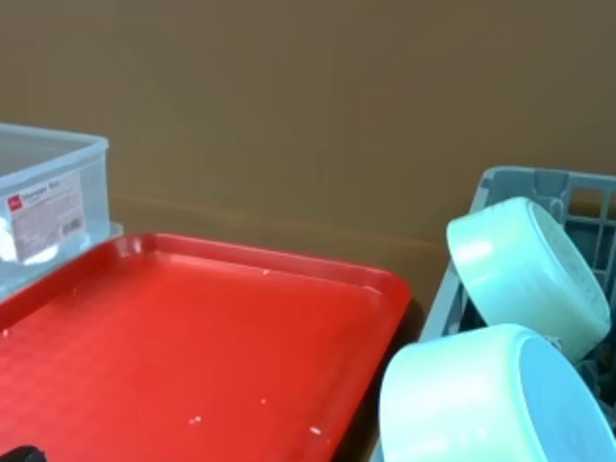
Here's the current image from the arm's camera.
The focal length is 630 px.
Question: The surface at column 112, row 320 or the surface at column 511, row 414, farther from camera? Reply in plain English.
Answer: The surface at column 112, row 320 is further away.

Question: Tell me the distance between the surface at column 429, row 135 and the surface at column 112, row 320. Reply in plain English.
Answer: Approximately 33.1 centimeters.

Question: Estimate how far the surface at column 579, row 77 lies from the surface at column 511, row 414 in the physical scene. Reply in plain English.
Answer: Best guess: 41.7 centimeters.

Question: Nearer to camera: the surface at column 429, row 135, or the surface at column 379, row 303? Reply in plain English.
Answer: The surface at column 379, row 303, it seems.

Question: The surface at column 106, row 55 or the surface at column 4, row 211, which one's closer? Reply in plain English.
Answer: That would be the surface at column 4, row 211.

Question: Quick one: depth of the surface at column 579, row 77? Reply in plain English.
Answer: 53.3 centimeters from the camera.

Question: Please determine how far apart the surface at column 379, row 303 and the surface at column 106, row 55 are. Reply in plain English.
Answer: The distance is about 43.1 centimeters.

